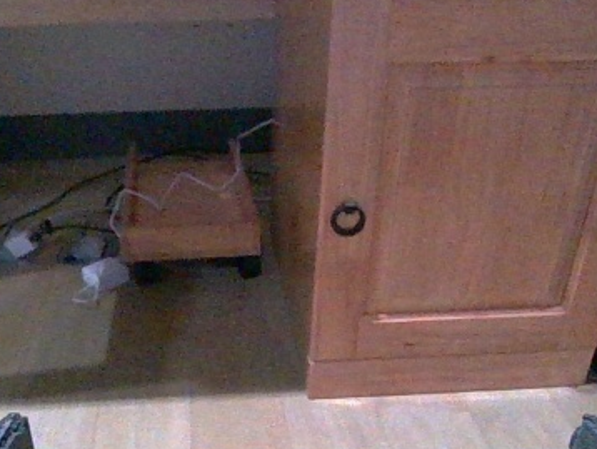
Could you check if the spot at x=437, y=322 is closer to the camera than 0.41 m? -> no
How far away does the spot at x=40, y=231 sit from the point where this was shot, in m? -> The spot at x=40, y=231 is at a depth of 1.373 m.
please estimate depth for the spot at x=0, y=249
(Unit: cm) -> Measured from the camera, the spot at x=0, y=249 is 131.5 cm away.
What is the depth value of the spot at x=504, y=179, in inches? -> In camera coordinates, the spot at x=504, y=179 has a depth of 32.5 in.
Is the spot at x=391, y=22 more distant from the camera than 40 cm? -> yes
